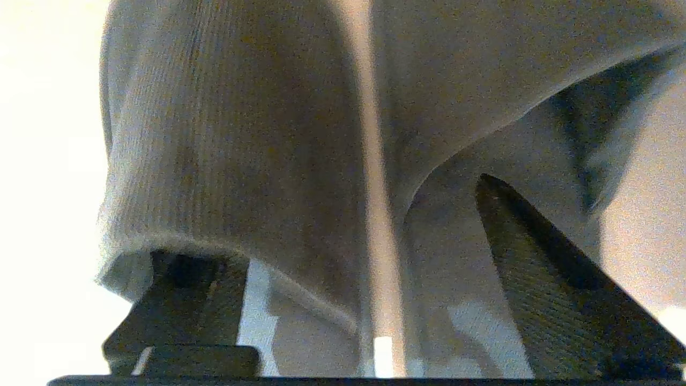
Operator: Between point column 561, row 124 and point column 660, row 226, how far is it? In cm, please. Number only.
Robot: 7.2
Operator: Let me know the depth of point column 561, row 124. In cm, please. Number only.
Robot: 14.1
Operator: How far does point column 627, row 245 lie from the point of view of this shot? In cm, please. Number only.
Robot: 15.8
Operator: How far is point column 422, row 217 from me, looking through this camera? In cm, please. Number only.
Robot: 14.2
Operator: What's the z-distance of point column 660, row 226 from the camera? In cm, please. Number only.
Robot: 15.6
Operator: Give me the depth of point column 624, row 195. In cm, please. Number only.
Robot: 15.7
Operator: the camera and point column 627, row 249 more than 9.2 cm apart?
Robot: Yes
